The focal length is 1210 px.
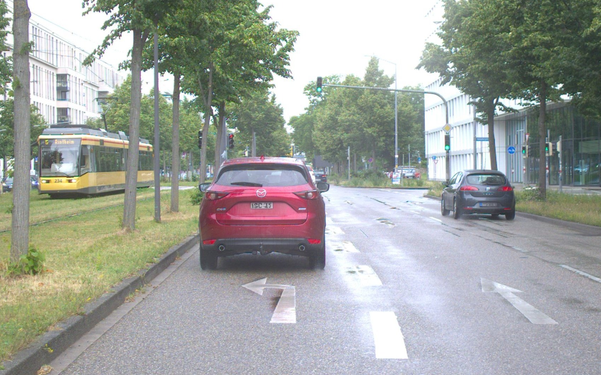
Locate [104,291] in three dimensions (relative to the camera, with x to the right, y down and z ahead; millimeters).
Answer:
(-2091, 1107, 12927)

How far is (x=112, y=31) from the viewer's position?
923 inches

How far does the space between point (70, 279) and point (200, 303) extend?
172 cm

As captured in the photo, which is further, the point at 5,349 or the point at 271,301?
the point at 271,301

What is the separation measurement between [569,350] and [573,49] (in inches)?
1102

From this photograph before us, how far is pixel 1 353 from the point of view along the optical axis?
876 cm

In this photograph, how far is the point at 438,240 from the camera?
24.4 meters

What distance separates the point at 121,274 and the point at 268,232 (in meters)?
2.43

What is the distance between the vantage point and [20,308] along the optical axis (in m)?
11.5

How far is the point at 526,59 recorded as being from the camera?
44240mm

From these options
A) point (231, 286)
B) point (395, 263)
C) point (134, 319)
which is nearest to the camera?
point (134, 319)

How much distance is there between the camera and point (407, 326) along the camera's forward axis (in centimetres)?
1173

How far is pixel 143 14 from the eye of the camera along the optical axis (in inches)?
908

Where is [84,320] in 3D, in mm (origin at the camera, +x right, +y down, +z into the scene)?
(-1951, 1196, 10927)

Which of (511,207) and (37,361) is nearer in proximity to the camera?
(37,361)

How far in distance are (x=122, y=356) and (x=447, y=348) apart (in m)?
2.74

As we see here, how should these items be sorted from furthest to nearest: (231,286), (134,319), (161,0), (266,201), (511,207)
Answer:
(511,207), (161,0), (266,201), (231,286), (134,319)

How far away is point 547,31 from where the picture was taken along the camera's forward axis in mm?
41390

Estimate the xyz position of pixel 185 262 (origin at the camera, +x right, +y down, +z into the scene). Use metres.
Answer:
(-1.84, 1.19, 19.35)

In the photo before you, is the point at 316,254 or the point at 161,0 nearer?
the point at 316,254

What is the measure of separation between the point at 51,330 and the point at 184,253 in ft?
31.3

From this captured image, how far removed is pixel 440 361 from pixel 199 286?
6519mm

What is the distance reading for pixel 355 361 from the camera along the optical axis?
9.62 meters
